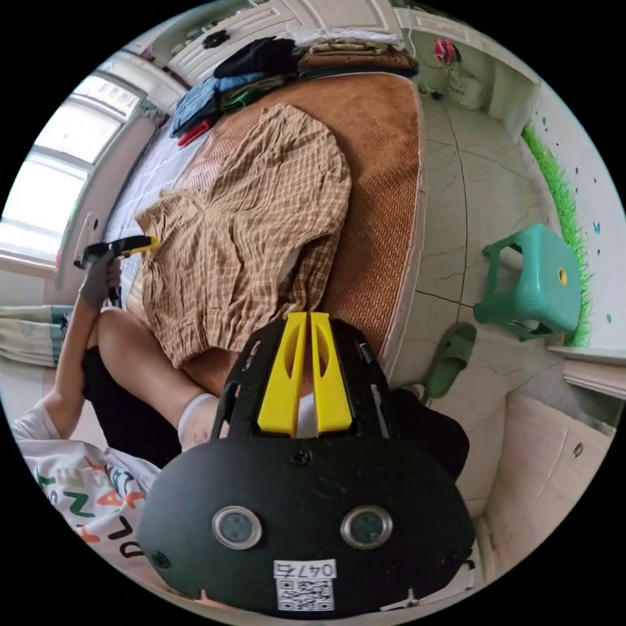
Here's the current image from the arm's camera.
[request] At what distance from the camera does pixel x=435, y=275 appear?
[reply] By my estimate, pixel x=435, y=275 is 72.4 cm from the camera.
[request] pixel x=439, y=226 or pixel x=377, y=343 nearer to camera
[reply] Checking pixel x=439, y=226 against pixel x=377, y=343, the one with less depth is pixel x=377, y=343.
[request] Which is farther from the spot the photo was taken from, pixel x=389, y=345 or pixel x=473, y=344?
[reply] Out of pixel x=389, y=345 and pixel x=473, y=344, the one further from the camera is pixel x=473, y=344.
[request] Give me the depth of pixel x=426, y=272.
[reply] The distance from the camera to pixel x=426, y=272 is 73.7 cm.
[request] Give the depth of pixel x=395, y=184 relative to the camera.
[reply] The picture puts pixel x=395, y=184 at a depth of 22.3 cm.
